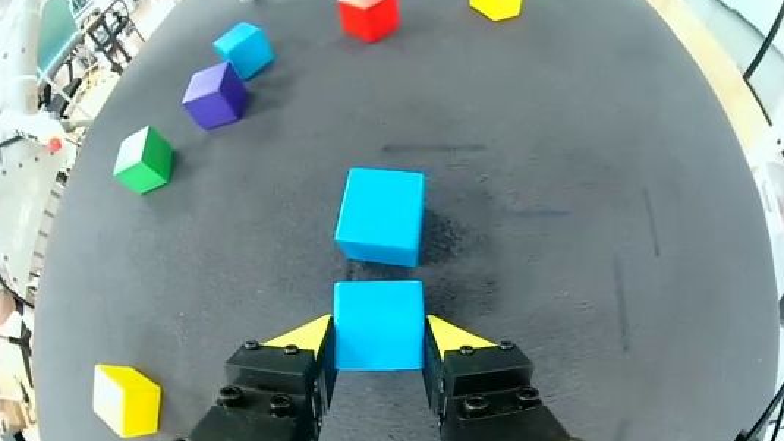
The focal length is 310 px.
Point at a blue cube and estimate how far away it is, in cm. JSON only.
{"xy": [378, 320], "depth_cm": 9.4}
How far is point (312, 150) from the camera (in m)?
0.162
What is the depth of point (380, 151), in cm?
15.8
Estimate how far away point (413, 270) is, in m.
0.131
